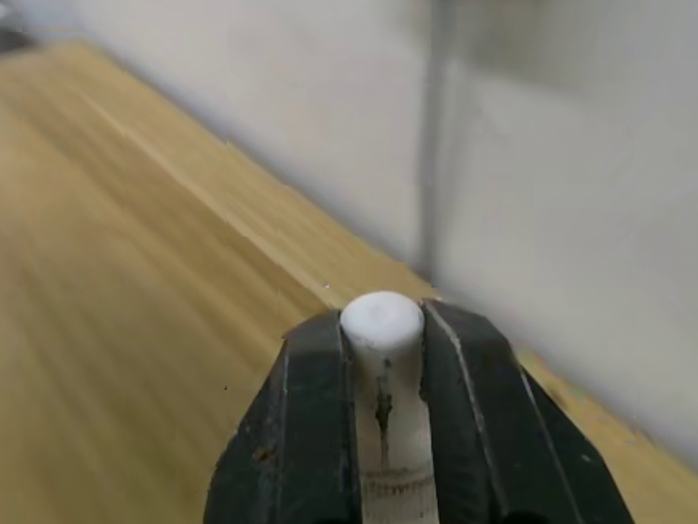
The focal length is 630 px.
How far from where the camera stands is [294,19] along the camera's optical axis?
41.5 cm

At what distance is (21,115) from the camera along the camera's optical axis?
0.532m

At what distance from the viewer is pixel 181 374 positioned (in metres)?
0.311

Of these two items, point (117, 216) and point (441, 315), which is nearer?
point (441, 315)

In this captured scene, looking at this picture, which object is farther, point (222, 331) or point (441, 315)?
point (222, 331)

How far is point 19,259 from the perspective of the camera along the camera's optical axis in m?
0.380

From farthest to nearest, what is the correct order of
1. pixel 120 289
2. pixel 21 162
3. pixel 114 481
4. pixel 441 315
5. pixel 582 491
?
pixel 21 162 → pixel 120 289 → pixel 114 481 → pixel 441 315 → pixel 582 491

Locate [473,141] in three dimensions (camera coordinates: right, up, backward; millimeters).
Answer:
(66, 64, -337)

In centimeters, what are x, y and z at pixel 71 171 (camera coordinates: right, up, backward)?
(-20.8, 6.7, -45.9)

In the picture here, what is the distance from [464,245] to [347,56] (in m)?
0.138

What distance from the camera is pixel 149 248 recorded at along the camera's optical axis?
0.388m

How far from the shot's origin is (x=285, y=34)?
0.434m

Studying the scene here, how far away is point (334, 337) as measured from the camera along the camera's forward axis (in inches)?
3.28

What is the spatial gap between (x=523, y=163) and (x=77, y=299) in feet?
0.843

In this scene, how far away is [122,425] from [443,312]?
9.43 inches

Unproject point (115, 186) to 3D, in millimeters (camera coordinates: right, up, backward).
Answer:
(-168, 54, -443)

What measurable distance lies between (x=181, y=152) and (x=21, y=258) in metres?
0.147

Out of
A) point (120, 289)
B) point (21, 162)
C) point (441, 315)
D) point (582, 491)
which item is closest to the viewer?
point (582, 491)

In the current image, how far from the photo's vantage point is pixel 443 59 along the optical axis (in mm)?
323

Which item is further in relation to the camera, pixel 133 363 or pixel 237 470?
pixel 133 363

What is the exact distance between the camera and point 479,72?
0.309 metres

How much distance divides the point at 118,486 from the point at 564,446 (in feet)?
0.799

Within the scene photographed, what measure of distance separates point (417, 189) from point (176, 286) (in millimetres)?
160
